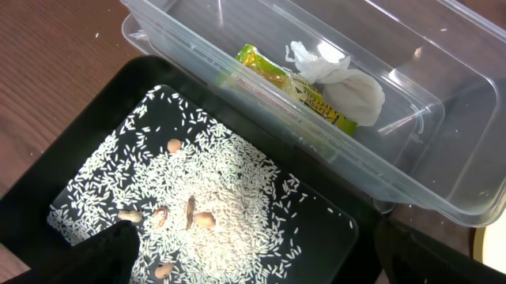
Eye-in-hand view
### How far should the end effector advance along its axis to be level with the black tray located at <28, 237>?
About 9 cm, forward only.

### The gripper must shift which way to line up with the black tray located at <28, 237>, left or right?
Easy: left.

